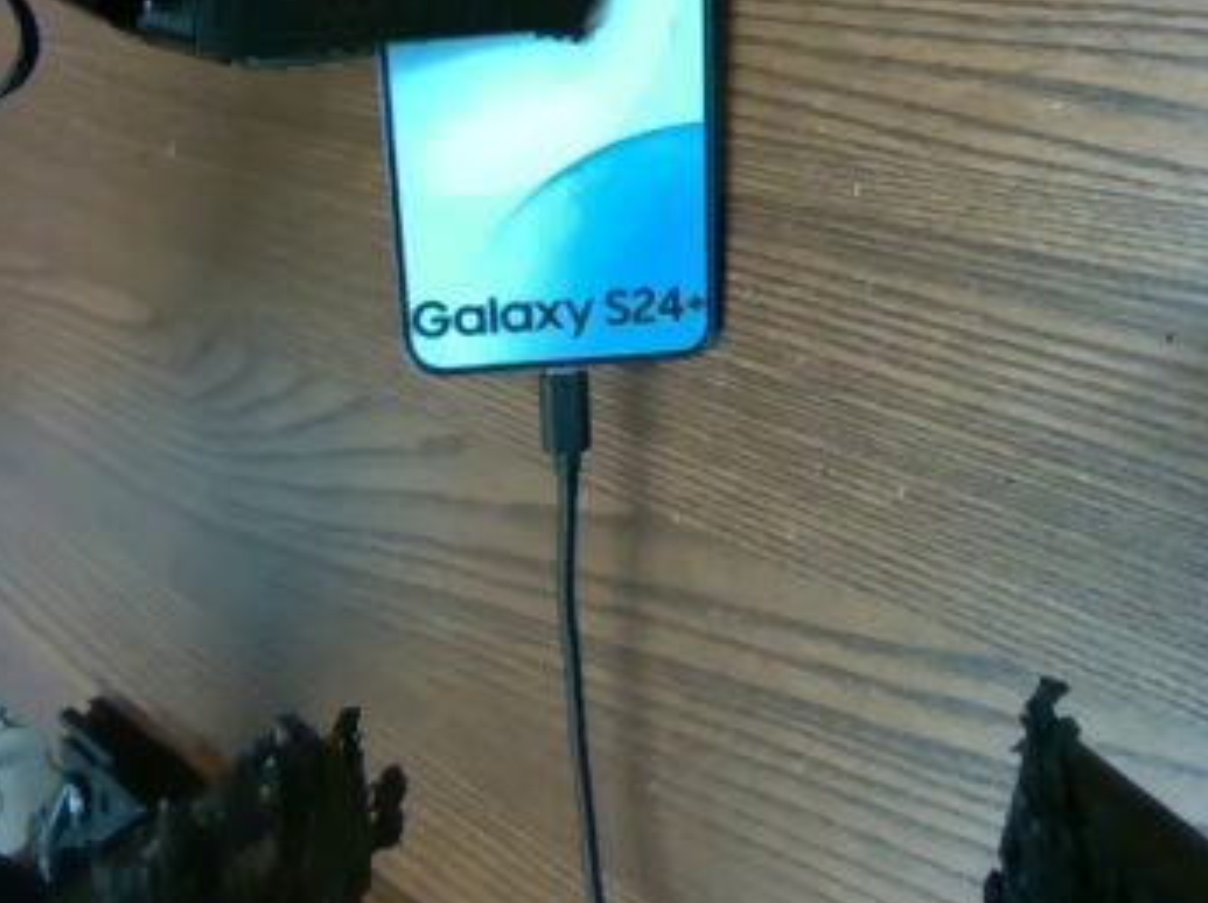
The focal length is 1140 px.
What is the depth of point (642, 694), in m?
0.325
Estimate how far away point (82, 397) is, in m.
0.507
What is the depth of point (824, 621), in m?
0.283
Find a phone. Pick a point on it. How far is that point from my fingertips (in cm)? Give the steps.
Where the fingertips would meet: pixel (695, 790), depth ~ 9.5 cm
Phone: pixel (547, 131), depth ~ 27.2 cm
Ahead = object depth - fingertip depth = 27.2 - 9.5 = 17.7 cm
Right of the fingertips ~ -3.6 cm
Down from the fingertips ~ -9.3 cm
Straight-line distance = sqrt(ahead**2 + right**2 + down**2) = sqrt(17.7**2 + (-3.6)**2 + (-9.3)**2) = 20.3 cm
